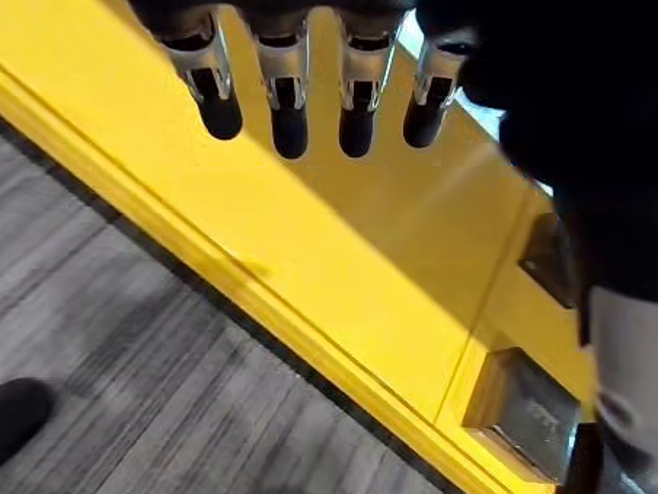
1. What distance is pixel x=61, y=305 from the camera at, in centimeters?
50.8 centimeters
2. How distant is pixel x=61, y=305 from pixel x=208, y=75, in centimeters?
47.8 centimeters
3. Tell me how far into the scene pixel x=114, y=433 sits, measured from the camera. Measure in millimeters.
491 millimeters
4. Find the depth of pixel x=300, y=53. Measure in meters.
0.133 meters
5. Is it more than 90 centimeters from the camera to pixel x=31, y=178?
no
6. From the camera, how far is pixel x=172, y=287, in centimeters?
56.6 centimeters
